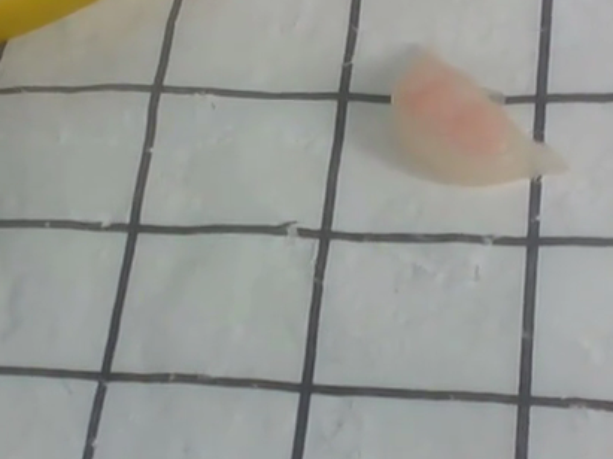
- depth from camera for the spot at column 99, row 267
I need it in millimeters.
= 324
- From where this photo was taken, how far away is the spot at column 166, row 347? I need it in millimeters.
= 310
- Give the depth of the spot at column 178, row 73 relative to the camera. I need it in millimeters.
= 350
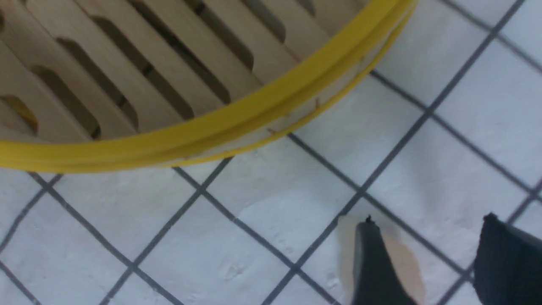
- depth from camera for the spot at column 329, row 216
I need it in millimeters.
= 150
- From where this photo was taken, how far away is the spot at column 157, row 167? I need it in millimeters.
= 156
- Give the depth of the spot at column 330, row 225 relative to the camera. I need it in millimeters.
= 150
